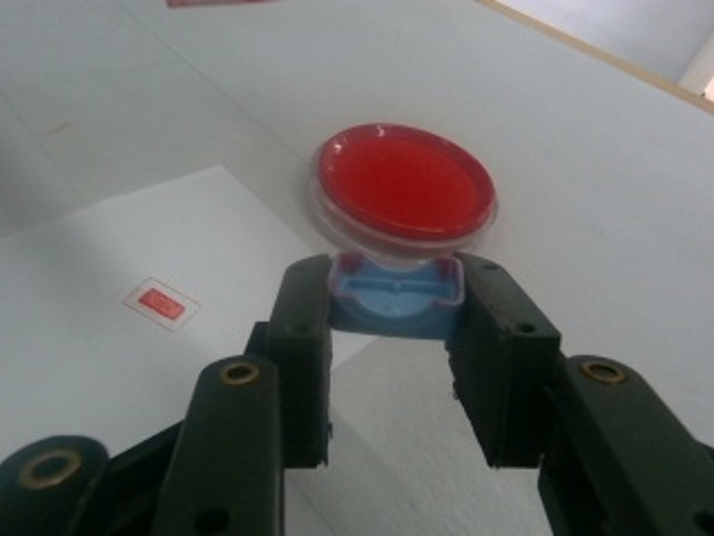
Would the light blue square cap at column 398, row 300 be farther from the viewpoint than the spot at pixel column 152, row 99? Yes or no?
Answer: No
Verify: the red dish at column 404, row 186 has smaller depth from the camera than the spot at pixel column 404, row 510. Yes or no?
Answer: No
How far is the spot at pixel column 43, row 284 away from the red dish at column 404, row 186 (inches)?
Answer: 5.3 inches
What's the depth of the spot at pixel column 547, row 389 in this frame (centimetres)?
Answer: 6.8 centimetres
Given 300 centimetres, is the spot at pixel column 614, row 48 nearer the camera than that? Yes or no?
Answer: Yes
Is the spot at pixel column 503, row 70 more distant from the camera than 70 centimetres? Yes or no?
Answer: No
